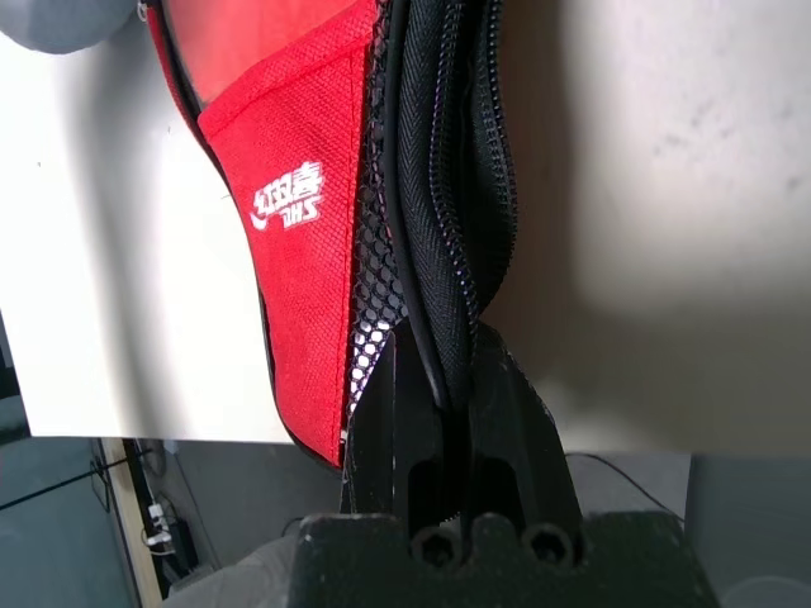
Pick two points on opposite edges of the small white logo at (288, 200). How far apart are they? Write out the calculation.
Physical size ≈ 1.3 cm
Edge pixels: (281, 178), (296, 224)
Size in the image = sqrt((296 - 281)^2 + (224 - 178)^2) = 48 px
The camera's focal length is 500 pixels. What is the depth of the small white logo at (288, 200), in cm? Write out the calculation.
Depth = focal length * physical size / size in the image = 500 * 1.3 / 48 = 13.5 cm
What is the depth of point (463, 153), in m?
0.10
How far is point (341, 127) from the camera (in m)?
0.11
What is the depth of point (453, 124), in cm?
9.4
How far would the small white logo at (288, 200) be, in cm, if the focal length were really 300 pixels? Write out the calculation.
Depth = focal length * physical size / size in the image = 300 * 1.3 / 48 = 8.1 cm
